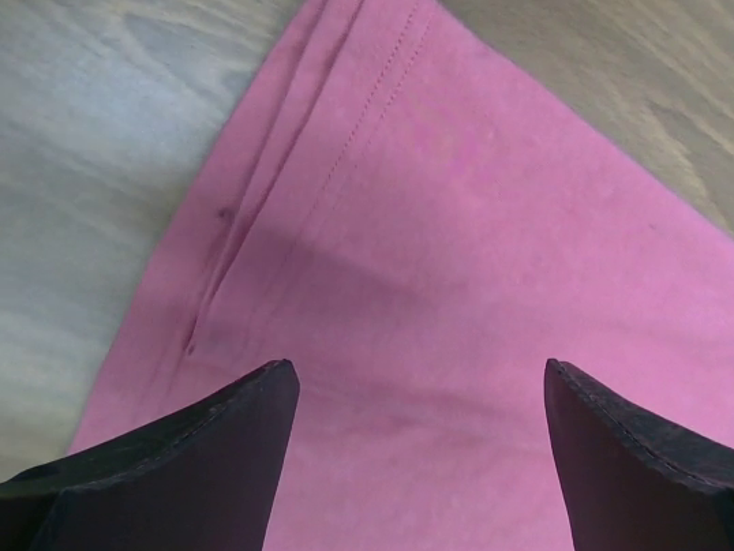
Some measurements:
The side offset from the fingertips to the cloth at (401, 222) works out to 0.3 in left.
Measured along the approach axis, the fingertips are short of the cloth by 2.4 in.
